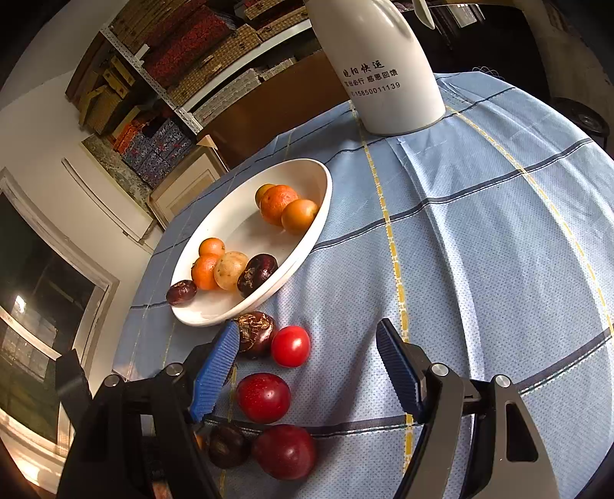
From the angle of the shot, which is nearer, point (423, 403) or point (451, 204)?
point (423, 403)

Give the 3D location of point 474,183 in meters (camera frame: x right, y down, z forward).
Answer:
(0.155, -0.073, 0.172)

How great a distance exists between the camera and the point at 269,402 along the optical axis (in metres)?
0.13

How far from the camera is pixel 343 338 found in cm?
16.6

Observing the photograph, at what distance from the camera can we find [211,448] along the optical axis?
0.447 feet

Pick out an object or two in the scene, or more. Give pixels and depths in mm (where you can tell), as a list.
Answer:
- white-framed door (58, 246)
- white bottle (388, 69): 208 mm
- blue checked cloth (480, 230): 148 mm

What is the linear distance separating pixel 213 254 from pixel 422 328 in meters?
0.24

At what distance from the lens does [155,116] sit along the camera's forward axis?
3.602 feet

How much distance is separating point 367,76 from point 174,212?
141.5 centimetres

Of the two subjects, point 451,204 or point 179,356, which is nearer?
point 451,204

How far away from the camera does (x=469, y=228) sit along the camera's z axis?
0.15 meters

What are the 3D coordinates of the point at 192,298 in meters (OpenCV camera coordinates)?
(-0.150, 0.047, 0.277)

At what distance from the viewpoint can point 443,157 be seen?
0.21 meters

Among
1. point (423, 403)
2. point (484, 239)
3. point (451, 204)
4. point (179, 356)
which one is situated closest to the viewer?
point (423, 403)

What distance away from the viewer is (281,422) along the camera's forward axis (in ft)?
0.48

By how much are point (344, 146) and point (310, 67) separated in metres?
0.81

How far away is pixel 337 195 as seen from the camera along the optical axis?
27.0 cm

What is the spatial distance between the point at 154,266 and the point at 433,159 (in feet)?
2.03
